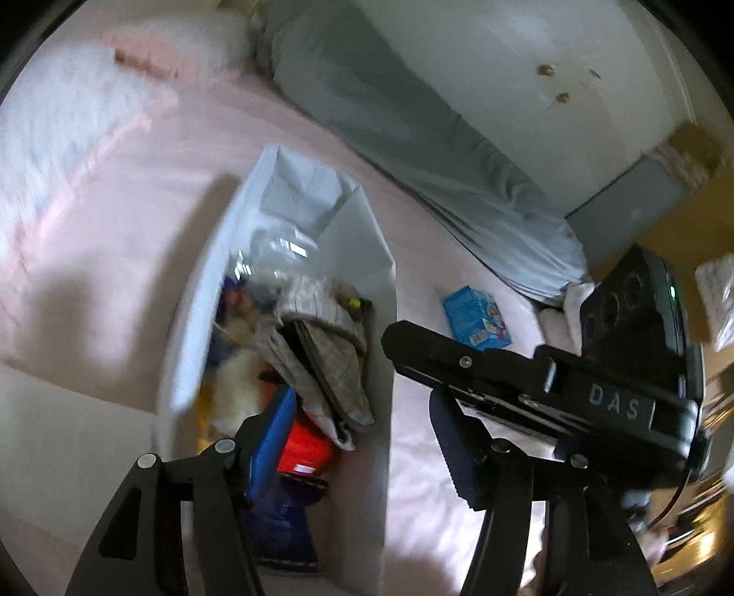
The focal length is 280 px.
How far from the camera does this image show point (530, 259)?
65.7cm

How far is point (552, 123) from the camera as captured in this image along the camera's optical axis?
2.829 ft

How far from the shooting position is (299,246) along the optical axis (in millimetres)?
312

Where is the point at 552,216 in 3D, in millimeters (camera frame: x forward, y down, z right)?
(682, -315, 580)

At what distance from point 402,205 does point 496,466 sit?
1.823ft

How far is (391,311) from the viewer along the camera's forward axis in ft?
0.72

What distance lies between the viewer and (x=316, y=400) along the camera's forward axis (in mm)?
160

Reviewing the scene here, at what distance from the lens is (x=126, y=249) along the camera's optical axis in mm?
188

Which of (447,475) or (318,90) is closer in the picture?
(447,475)

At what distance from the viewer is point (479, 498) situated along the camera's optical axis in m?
0.06

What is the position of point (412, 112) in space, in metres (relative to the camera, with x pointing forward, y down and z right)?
(0.539, -0.498, 0.120)

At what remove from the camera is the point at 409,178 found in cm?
57.3

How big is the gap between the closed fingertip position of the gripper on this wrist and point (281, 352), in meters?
0.06

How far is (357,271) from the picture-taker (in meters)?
0.27

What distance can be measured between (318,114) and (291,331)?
57.2 cm

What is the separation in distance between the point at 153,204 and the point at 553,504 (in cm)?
36.6

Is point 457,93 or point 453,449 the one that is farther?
point 457,93

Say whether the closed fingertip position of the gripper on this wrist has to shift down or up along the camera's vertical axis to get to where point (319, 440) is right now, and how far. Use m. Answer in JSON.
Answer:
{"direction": "down", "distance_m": 0.042}

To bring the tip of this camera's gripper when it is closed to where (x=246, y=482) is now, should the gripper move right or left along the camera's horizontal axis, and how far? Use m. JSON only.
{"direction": "left", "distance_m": 0.031}

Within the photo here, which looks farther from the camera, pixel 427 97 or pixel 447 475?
pixel 427 97

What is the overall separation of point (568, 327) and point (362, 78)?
0.91 meters

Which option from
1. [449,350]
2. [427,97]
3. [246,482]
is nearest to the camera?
[246,482]

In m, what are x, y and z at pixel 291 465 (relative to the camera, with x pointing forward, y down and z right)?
(0.155, 0.091, -0.044)

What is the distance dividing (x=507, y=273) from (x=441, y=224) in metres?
0.24

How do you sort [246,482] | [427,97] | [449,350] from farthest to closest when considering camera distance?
[427,97]
[449,350]
[246,482]

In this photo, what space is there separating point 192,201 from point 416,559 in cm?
46.2

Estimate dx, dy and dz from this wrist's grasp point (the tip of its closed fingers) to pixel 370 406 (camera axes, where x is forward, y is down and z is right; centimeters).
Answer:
(4.9, 2.2, 0.6)
